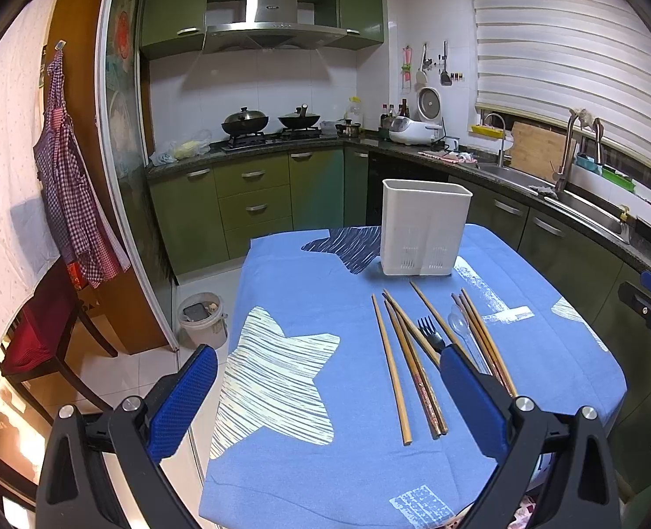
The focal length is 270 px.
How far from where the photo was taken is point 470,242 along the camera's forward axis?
1.904ft

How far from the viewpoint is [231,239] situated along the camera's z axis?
171.1 centimetres

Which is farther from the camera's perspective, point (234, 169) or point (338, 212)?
point (338, 212)

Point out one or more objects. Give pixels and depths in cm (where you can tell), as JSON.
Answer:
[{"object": "blue-clothed table", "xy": [312, 292], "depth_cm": 43.7}, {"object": "small bin", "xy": [201, 312], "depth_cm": 121.8}, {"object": "red chair", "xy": [46, 331]}, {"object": "black fork", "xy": [428, 331], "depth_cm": 35.1}, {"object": "clear plastic spoon", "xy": [459, 323]}, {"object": "white utensil holder", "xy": [425, 229], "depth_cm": 41.5}]

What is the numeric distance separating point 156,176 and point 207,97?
0.821 meters

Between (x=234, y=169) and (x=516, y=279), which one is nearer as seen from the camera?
(x=516, y=279)

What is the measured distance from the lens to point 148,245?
1.166 m

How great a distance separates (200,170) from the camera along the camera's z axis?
1.388 metres

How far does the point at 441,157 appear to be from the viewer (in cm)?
112.4

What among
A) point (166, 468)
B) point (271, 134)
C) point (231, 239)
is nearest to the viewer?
point (166, 468)

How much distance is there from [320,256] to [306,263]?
0.116 ft

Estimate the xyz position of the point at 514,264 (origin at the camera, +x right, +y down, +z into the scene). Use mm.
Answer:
(420, -4, 494)

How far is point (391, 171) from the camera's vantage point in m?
1.387

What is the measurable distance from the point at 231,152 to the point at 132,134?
0.628 meters

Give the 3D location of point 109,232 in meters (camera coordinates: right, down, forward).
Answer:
(-0.843, -0.134, 0.796)

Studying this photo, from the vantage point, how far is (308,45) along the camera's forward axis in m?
1.610

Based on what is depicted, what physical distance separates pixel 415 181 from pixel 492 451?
440 mm

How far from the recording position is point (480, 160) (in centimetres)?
118.1
